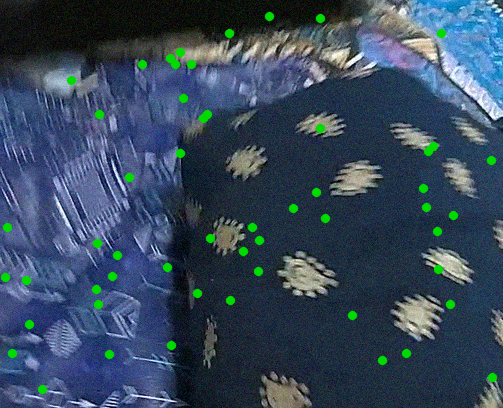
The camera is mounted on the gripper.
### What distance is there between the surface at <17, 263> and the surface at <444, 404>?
From the surface at <17, 263> to the surface at <444, 404> it is 158 mm.

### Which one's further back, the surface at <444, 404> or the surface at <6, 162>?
In this photo, of the surface at <444, 404> and the surface at <6, 162>, the more distant one is the surface at <6, 162>.

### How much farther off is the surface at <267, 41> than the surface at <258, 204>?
The difference in camera distance, the surface at <267, 41> minus the surface at <258, 204>, is 136 mm.

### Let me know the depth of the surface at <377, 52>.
From the look of it, the surface at <377, 52> is 271 mm from the camera.

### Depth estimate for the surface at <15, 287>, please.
Seen from the camera, the surface at <15, 287> lies at a depth of 161 mm.

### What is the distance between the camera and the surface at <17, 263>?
In this image, the depth of the surface at <17, 263> is roughly 164 mm.

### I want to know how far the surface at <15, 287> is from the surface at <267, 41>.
Straight-line distance, the surface at <15, 287> to the surface at <267, 41>: 189 mm.

